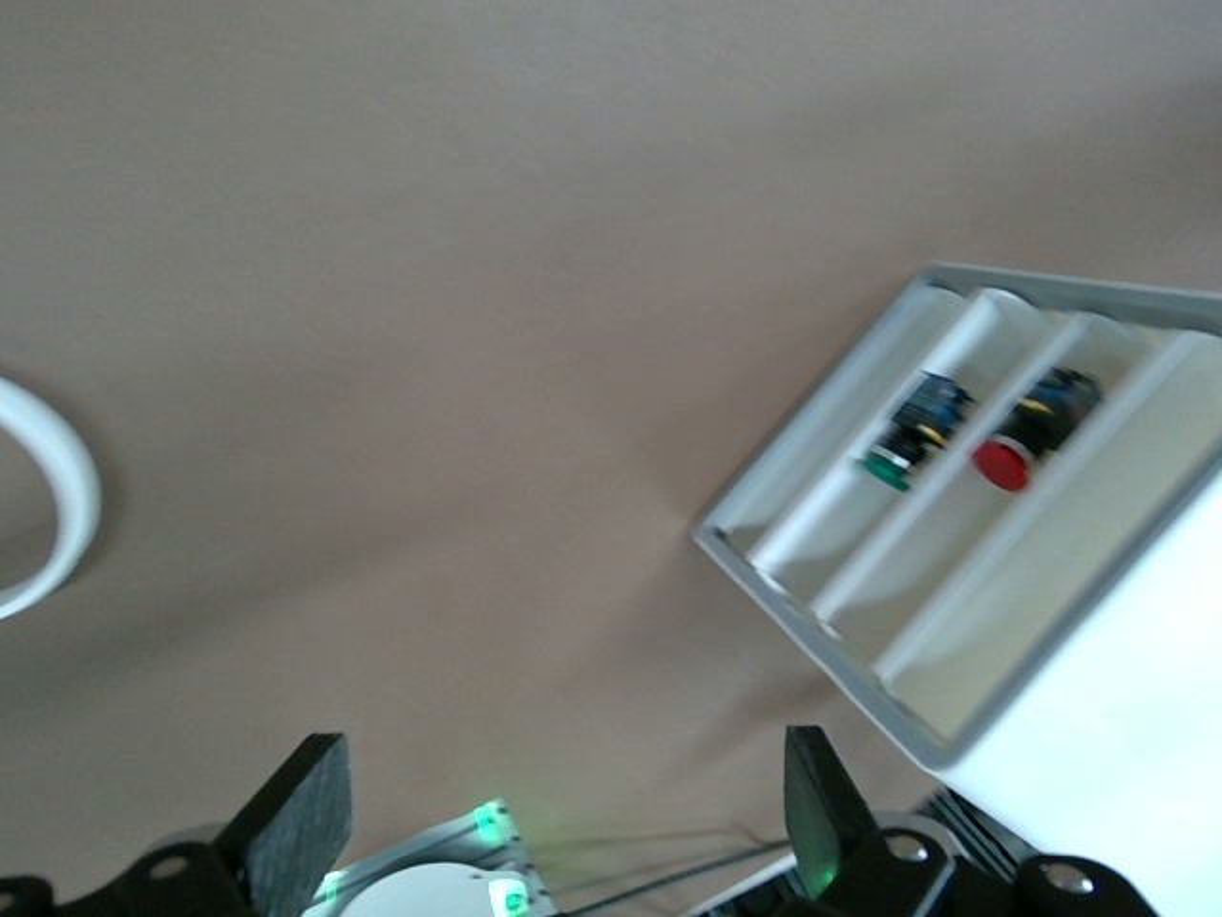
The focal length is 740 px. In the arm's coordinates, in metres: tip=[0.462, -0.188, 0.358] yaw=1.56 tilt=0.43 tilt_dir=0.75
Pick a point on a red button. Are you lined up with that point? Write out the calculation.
Red button: at (999, 463)
Where the gripper would land: (430, 360)
Error right in the image ~ 0.313 m
Error up in the image ~ -0.052 m
Image right, in the arm's axes = (cos(yaw), sin(yaw)) = (cos(1.56), sin(1.56)) = (0.011, 1.000)
Image up, in the arm's axes = (-sin(yaw), cos(yaw)) = (-1.000, 0.011)
Move = error right * image right + error up * image up = 0.313 * (0.011, 1.000) + (-0.052) * (-1.000, 0.011) = (0.055, 0.312) m
New position = tip + move = (0.462, -0.188) + (0.055, 0.312) = (0.517, 0.124) m
Length of the move = sqrt(0.055**2 + 0.312**2) = 0.317 m
Lined up (within 0.02 m)? 0.317 >= 0.02, so no
